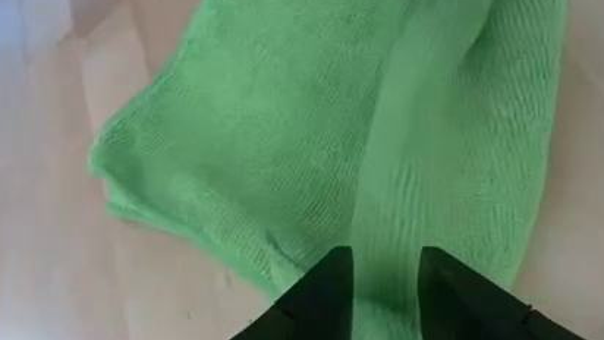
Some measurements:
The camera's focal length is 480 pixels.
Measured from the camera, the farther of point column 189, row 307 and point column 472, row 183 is point column 189, row 307.
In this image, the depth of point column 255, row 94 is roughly twenty-one centimetres.
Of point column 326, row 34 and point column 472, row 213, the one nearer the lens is point column 472, row 213.
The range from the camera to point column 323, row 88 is twenty centimetres.
